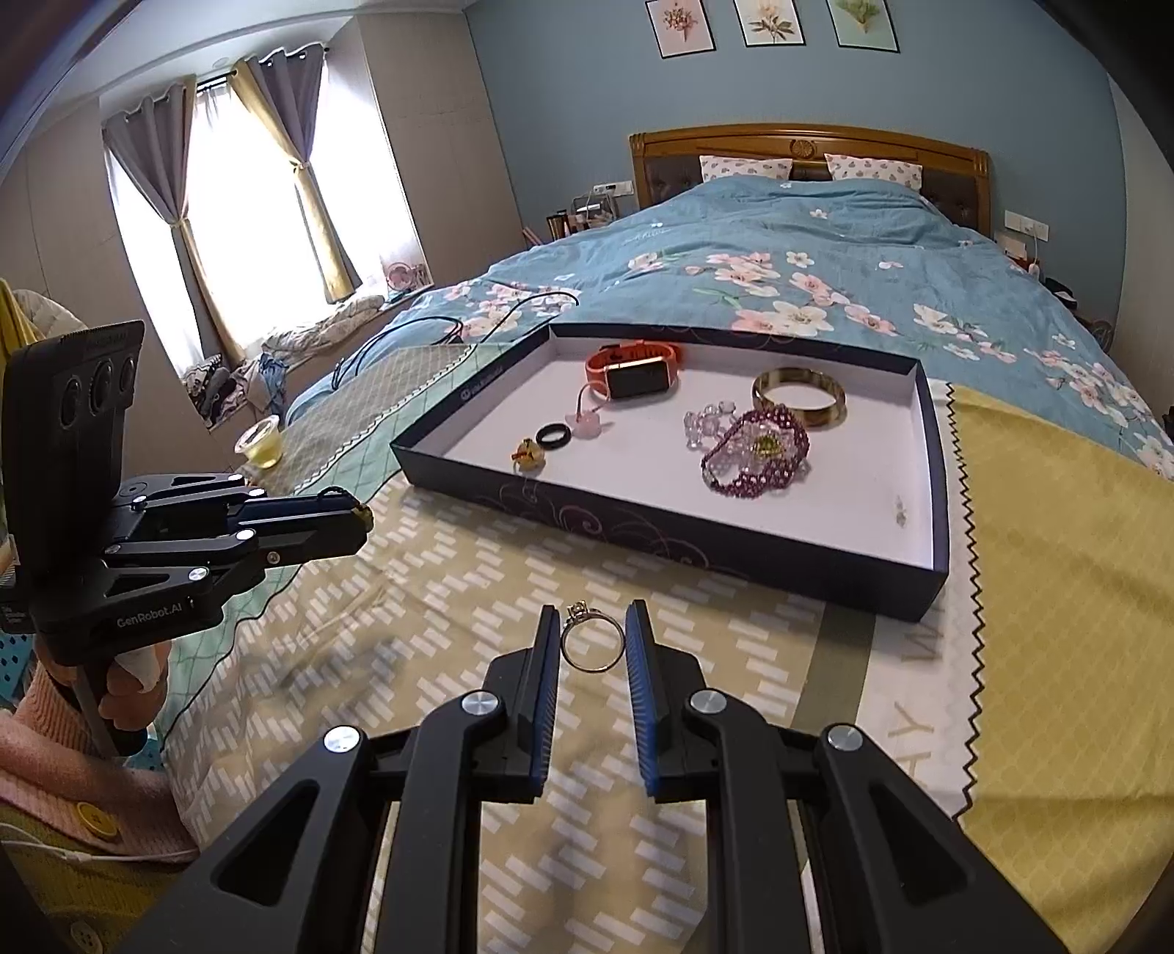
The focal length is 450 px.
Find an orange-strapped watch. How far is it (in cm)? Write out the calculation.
Pixel: (633, 369)
Opposite edges: (587, 376), (680, 362)
Size in the image = √((680 - 587)² + (376 - 362)²) = 94 px
Actual size ≈ 6.5 cm
Distance from the camera = focal length · actual size / size in the image = 450 · 6.5 / 94 = 31.1 cm
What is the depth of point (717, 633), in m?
0.17
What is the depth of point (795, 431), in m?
0.22
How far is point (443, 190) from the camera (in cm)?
204.7
